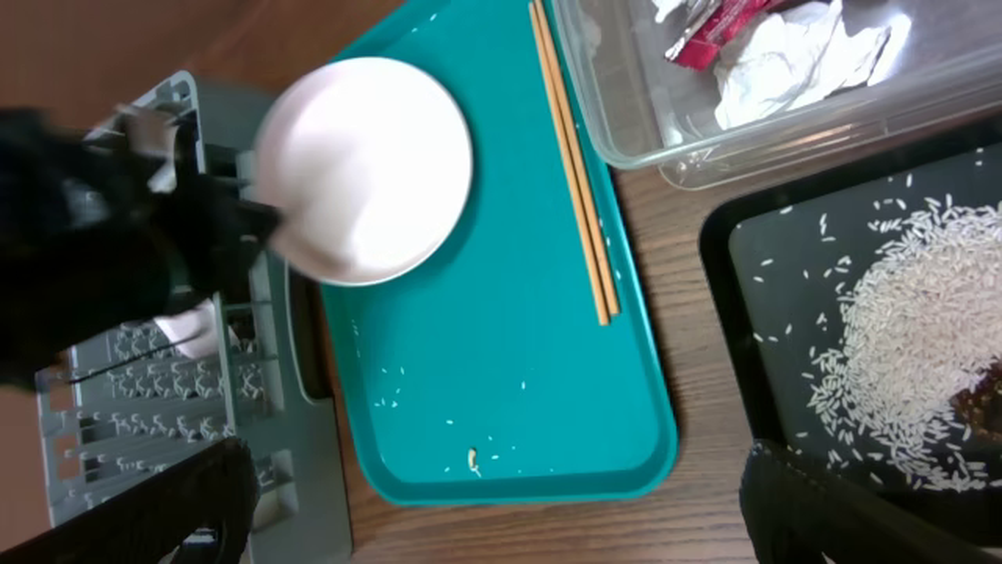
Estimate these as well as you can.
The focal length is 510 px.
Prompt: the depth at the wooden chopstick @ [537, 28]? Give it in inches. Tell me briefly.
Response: Relative to the camera, the wooden chopstick @ [537, 28] sits at a depth of 14.5 inches.

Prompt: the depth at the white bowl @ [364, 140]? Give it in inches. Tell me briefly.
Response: Relative to the camera, the white bowl @ [364, 140] sits at a depth of 17.2 inches.

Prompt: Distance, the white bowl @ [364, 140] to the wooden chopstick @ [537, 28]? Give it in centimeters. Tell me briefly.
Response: As the crow flies, the white bowl @ [364, 140] to the wooden chopstick @ [537, 28] is 17.2 centimeters.

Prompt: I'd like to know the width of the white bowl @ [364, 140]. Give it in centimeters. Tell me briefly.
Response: The white bowl @ [364, 140] has a width of 18.5 centimeters.

